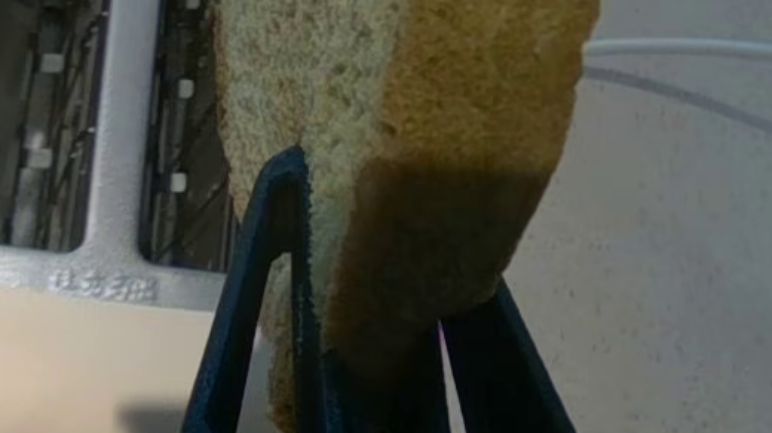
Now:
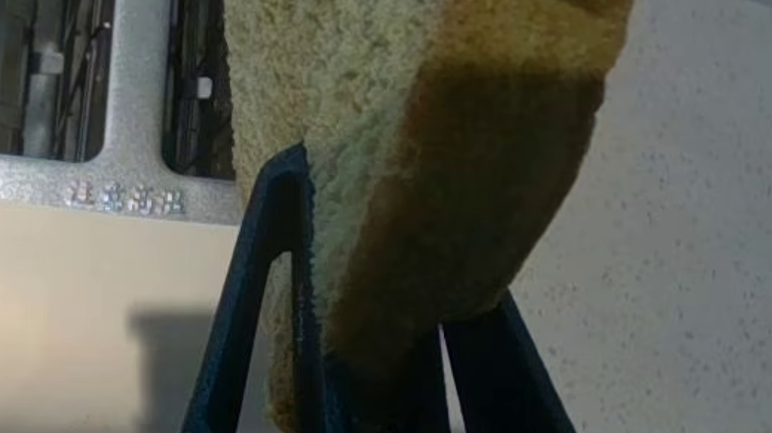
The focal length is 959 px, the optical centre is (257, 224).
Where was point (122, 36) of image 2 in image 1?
[106, 142]
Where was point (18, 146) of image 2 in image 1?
[7, 235]
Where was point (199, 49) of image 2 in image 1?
[176, 144]
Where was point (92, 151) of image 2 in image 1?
[75, 243]
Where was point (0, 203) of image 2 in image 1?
out of view
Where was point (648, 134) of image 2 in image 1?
[595, 226]
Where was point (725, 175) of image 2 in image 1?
[667, 266]
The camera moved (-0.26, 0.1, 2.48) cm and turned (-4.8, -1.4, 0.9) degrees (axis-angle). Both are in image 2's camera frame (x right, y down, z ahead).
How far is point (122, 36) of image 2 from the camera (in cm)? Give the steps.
Match in image 1: (106, 142)
Lens distortion: small
Corrected for the turn = (106, 142) rotated by (4.8, 1.4, -0.9) degrees = (127, 63)
Parallax in y = 63 - 36 = 27 px
Pixels from centre = 63 - 224 = -161 px
Depth = (focal length × move down - pixels from centre × move ahead) / parallax = (959 × 0.1 - (-161) × 2.48) / 27 = (95.9 - (-399.28)) / 27 = 495.18 / 27 = 18.3 cm
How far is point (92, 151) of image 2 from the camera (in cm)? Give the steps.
Match in image 1: (75, 243)
Lens distortion: small
Corrected for the turn = (75, 243) rotated by (4.8, 1.4, -0.9) degrees = (99, 165)
Parallax in y = 165 - 151 = 14 px
Pixels from centre = 165 - 224 = -59 px
Depth = (focal length × move down - pixels from centre × move ahead) / parallax = (959 × 0.1 - (-59) × 2.48) / 14 = (95.9 - (-146.32)) / 14 = 242.22 / 14 = 17.3 cm
